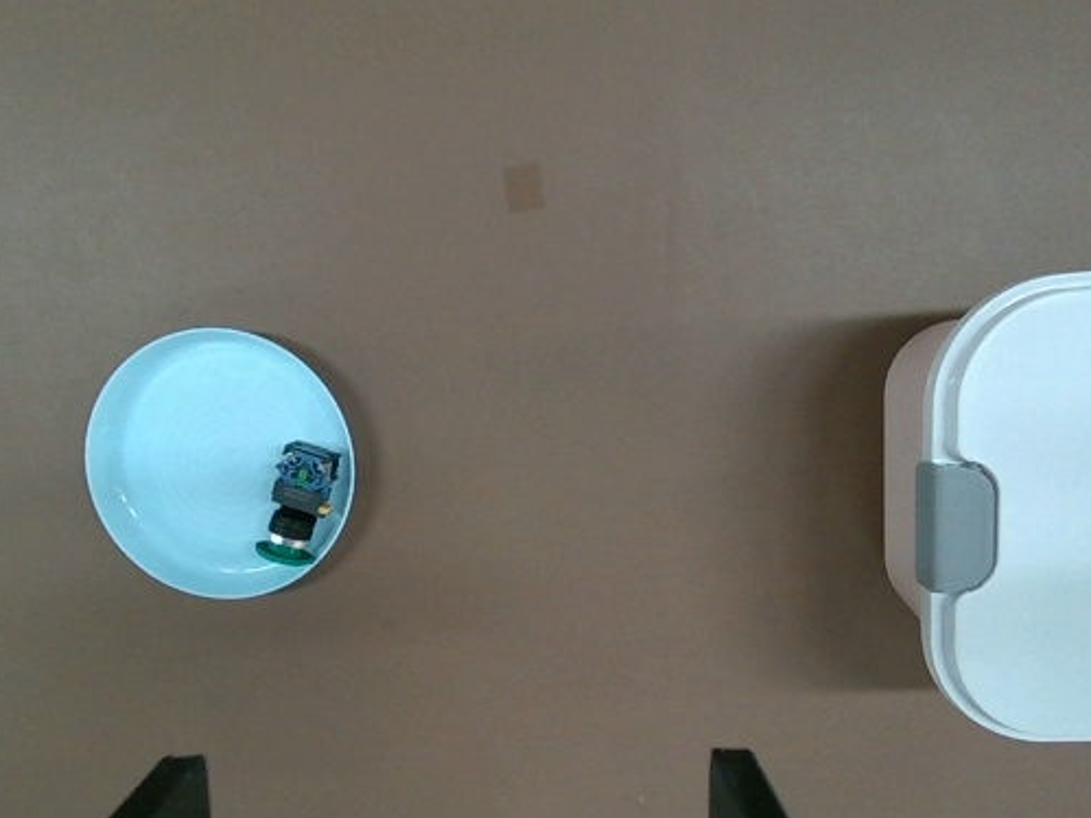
Grasp planning: width of the blue dish at (141,462)?

around 18.2 cm

